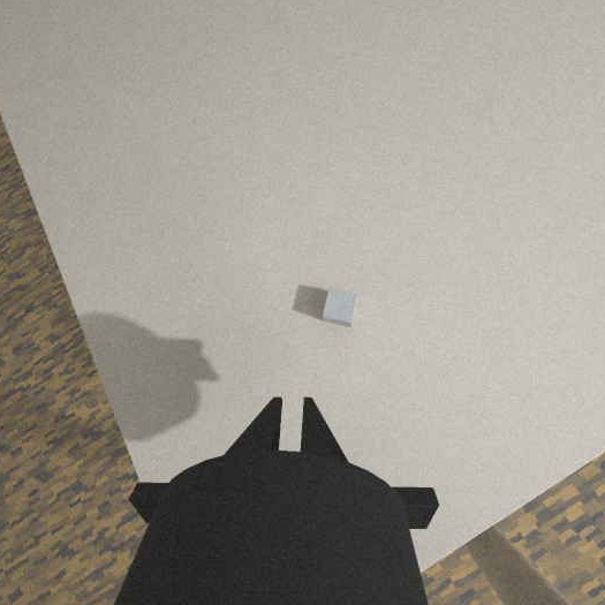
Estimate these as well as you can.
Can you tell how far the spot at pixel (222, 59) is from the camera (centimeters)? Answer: 31.6 centimeters.
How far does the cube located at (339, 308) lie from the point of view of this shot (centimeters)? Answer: 20.2 centimeters.
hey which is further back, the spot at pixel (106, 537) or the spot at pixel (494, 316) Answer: The spot at pixel (106, 537).
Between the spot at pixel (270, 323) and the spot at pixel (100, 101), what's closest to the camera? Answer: The spot at pixel (270, 323).
